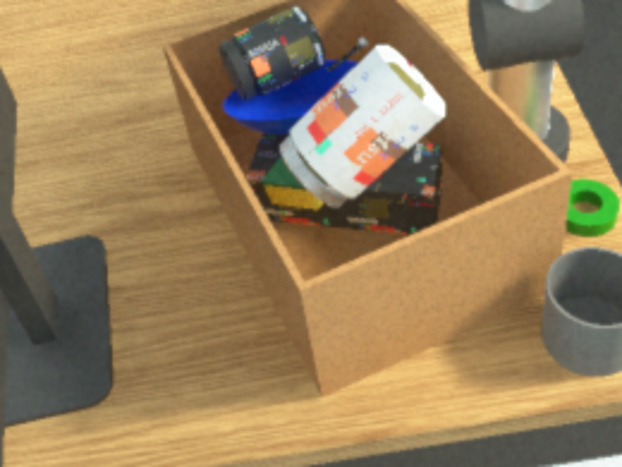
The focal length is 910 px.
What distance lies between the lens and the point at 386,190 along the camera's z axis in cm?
94.9

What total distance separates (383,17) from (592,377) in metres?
0.453

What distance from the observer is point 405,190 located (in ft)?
3.105

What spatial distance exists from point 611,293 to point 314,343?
29.8cm

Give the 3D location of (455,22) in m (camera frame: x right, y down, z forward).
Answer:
(0.194, -0.285, 1.221)

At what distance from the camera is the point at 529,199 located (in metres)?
0.807

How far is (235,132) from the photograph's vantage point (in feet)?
3.680

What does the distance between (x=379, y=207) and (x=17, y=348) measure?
40.3 centimetres

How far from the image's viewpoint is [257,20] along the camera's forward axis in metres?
1.016

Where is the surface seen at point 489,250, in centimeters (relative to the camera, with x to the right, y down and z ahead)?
(15.8, 1.3, 83.5)

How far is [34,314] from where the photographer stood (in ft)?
2.996

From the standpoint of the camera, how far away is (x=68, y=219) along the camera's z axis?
3.516ft

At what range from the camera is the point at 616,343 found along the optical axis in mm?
830

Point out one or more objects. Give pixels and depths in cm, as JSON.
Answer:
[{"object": "mug", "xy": [601, 300], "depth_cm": 91.7}]

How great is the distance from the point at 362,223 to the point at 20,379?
0.388m
